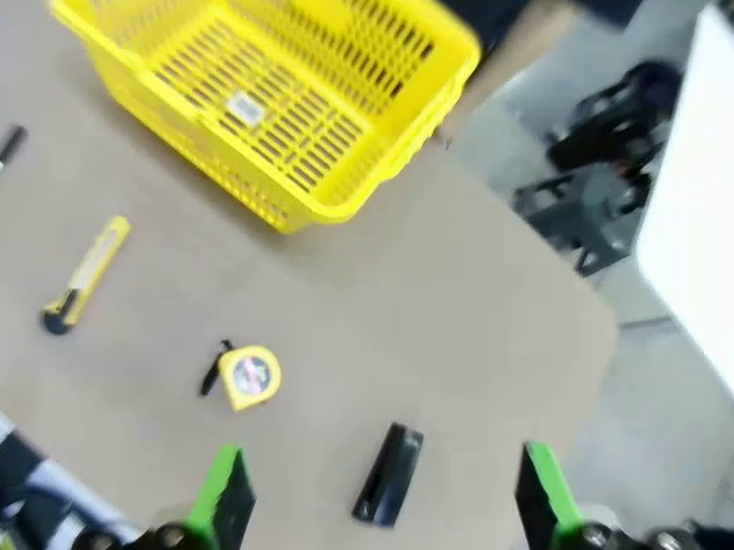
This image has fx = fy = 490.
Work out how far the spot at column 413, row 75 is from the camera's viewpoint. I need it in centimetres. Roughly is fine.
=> 51 centimetres.
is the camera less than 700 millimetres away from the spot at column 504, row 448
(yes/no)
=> Yes.
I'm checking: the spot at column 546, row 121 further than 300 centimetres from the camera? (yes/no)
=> No.
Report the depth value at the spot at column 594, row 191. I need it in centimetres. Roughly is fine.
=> 139 centimetres.
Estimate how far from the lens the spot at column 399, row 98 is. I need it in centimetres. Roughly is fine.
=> 54 centimetres.
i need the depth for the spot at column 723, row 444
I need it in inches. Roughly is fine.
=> 83 inches.
